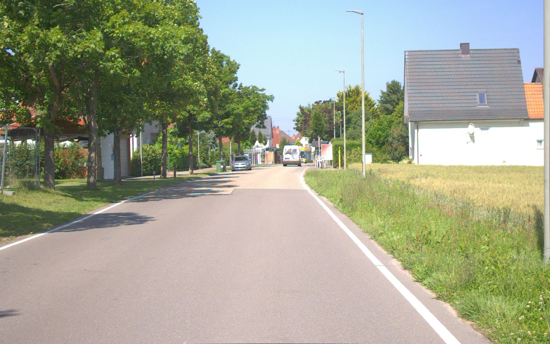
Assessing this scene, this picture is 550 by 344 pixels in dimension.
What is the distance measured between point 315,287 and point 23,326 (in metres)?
3.52

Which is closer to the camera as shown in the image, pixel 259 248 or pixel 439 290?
pixel 439 290

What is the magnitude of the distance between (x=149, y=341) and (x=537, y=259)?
21.0ft

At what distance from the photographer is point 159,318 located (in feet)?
29.6

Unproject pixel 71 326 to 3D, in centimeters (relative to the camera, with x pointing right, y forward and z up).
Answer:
(-179, 869, -139)

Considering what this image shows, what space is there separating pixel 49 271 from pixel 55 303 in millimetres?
2664

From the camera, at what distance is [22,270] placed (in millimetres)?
12831

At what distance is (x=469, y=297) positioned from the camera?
9623 millimetres

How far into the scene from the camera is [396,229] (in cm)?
1696

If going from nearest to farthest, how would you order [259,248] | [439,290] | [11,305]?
[11,305]
[439,290]
[259,248]

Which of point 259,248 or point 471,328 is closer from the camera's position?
point 471,328

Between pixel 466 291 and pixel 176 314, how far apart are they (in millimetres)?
2897

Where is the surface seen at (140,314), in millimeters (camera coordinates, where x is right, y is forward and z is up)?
(-1249, 9209, -1363)

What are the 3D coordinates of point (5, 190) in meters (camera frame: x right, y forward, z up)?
(-7.57, 27.74, -0.62)

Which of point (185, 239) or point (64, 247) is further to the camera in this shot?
point (185, 239)

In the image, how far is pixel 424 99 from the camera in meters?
79.4

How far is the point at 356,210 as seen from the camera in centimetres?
2373

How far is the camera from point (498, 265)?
37.5ft

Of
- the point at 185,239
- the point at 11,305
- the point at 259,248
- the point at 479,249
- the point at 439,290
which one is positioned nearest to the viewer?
the point at 11,305

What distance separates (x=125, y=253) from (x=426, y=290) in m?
5.55

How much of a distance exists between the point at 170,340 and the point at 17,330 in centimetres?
138

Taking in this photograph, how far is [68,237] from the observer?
1798 centimetres

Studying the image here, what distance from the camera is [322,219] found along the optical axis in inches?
866
